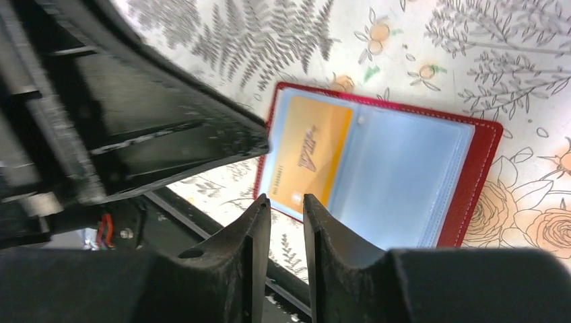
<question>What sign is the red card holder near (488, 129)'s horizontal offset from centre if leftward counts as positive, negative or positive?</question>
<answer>negative</answer>
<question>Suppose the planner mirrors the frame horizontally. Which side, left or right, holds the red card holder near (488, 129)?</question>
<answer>left</answer>
